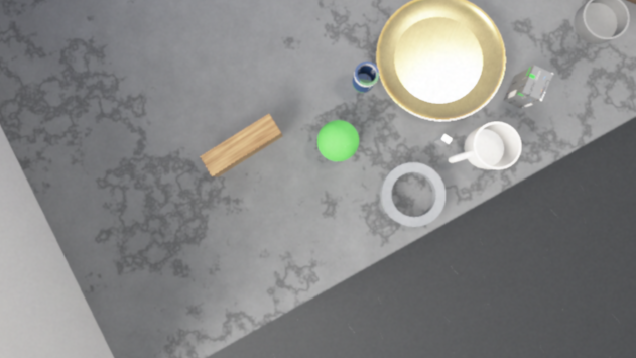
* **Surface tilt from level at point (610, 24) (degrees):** 0
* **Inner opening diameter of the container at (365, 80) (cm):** 3.2
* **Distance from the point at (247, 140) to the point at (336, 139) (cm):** 14.6
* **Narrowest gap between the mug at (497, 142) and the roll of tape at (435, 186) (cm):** 2.8
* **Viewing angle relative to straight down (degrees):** 1
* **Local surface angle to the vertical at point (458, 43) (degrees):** 90
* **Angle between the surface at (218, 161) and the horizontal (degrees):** 0
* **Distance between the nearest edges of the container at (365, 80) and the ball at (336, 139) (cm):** 6.3
